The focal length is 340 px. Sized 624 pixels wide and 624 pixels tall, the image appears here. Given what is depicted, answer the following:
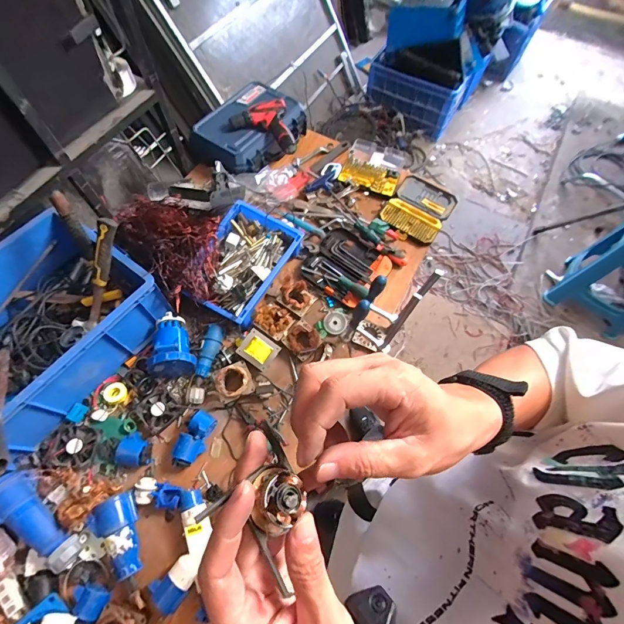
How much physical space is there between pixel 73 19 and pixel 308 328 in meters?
0.920

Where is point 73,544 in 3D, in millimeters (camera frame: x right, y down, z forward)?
(-451, 440, 649)

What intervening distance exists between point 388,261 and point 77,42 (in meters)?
0.957

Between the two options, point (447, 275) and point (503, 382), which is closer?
point (503, 382)

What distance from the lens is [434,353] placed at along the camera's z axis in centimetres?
171.5

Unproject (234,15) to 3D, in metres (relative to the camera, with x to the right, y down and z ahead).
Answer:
(-0.415, -1.582, 1.832)

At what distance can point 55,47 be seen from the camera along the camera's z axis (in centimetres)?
79.3

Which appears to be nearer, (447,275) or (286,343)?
(286,343)

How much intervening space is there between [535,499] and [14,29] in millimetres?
1152

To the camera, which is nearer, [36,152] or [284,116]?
[36,152]

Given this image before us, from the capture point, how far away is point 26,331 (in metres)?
0.785

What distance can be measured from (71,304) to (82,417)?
0.895 ft

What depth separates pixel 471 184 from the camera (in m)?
2.458

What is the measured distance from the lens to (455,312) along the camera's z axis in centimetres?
183.4

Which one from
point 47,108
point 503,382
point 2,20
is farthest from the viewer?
point 47,108

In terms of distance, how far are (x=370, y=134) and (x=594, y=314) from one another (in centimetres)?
176.3

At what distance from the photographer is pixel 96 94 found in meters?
0.940

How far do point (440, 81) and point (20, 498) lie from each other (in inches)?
114.13

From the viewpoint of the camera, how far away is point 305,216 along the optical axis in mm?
1084

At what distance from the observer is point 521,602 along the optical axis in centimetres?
23.5

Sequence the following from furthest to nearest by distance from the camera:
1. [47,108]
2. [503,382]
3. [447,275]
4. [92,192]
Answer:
[447,275]
[92,192]
[47,108]
[503,382]

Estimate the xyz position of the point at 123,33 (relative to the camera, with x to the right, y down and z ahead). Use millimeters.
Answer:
(-513, -757, 933)

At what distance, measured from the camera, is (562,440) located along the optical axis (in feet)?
1.005
